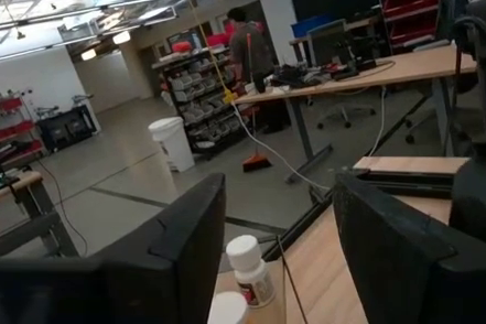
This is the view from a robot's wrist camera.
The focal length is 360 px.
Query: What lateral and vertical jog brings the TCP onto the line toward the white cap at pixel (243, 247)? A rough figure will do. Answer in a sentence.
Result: The planar move that aligns the end effector with the white cap at pixel (243, 247) is 2 cm to the left and 18 cm down.
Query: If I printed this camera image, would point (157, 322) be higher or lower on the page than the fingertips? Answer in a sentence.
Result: Point (157, 322) is lower in the camera image.
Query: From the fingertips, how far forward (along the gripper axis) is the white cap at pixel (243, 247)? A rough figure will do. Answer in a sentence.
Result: Depth-wise, along the approach, the white cap at pixel (243, 247) lies in front of the fingers by 20 cm.
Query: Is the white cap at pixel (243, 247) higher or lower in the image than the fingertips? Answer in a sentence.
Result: In the image, the white cap at pixel (243, 247) appears lower than the fingertips.
